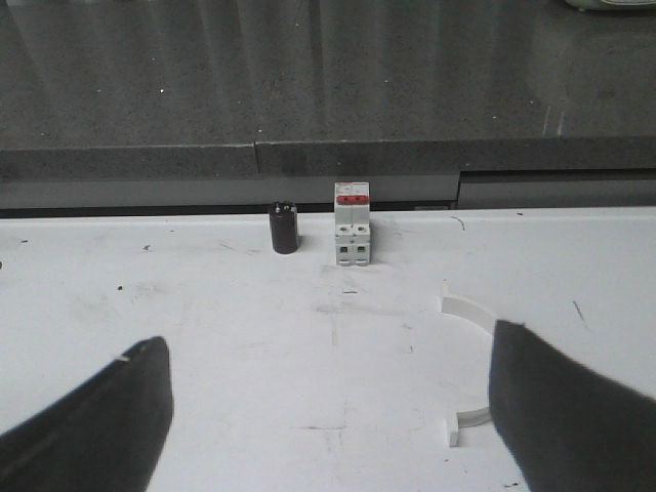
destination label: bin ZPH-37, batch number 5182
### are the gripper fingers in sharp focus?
no, the fingers look blurry compared with the things on the table.

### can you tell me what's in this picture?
a gripper's two dark fingers reach over a scuffed white surface holding a small black cylinder, a white circuit breaker with a red part, and a curved white piece, with a dark speckled slab behind.

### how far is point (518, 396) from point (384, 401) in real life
Approximately 31.0 cm.

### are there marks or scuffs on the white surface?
yes, it has a number of dark marks and scuffs on it.

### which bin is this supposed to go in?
it's supposed to go in bin ZPH-37.

